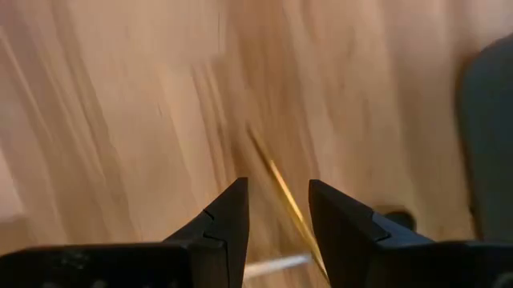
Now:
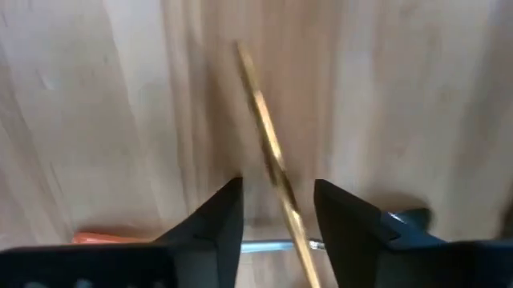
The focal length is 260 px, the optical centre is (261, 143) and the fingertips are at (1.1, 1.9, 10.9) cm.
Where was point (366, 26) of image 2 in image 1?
[320, 101]
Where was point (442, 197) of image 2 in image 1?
[413, 200]
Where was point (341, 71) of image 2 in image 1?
[312, 129]
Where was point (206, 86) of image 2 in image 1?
[233, 153]
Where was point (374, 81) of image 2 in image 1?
[335, 131]
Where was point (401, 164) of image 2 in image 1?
[373, 180]
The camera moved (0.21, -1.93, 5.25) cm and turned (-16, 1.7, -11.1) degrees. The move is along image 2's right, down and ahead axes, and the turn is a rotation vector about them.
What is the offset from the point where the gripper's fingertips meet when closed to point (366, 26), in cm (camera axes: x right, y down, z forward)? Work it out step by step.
Match in image 1: (320, 101)
Lens distortion: small
With the camera's turn undone = (320, 101) rotated by (16, -1.7, 11.1) degrees = (331, 35)
Shift in x = 331 − 366 = -35 px
Pixels from centre = 331 − 261 = 70 px
Depth = (focal length × move right − pixels from centre × move ahead) ÷ shift = (260 × 0.21 − 70 × 5.25) ÷ (-35) = (54.6 − 367.5) ÷ (-35) = -312.9 ÷ (-35) = 8.9 cm
Right of the camera = (x − centre x) × depth ÷ focal length = (366 − 261) × 8.9 ÷ 260 = 3.6 cm
Down from the camera = (y − centre y) × depth ÷ focal length = (26 − 143) × 8.9 ÷ 260 = -4.0 cm
From the fingertips = (right, down, depth) − fingertips = (3.6, -4.0, 8.9) − (1.1, 1.9, 10.9) = (2.5, -5.9, -2.0) cm
Between the fingers? no
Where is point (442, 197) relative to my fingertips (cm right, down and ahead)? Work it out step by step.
Match in image 1: (413, 200)
Lens distortion: small
With the camera's turn undone = (413, 200) rotated by (16, -1.7, 11.1) degrees = (392, 153)
Shift in x = 392 − 442 = -50 px
Pixels from centre = 392 − 261 = 131 px
Depth = (focal length × move right − pixels from centre × move ahead) ÷ shift = (260 × 0.21 − 131 × 5.25) ÷ (-50) = (54.6 − 687.75) ÷ (-50) = -633.15 ÷ (-50) = 12.7 cm
Right of the camera = (x − centre x) × depth ÷ focal length = (442 − 261) × 12.7 ÷ 260 = 8.8 cm
Down from the camera = (y − centre y) × depth ÷ focal length = (197 − 143) × 12.7 ÷ 260 = 2.6 cm
From the fingertips = (right, down, depth) − fingertips = (8.8, 2.6, 12.7) − (1.1, 1.9, 10.9) = (7.7, 0.7, 1.8) cm
Between the fingers? no
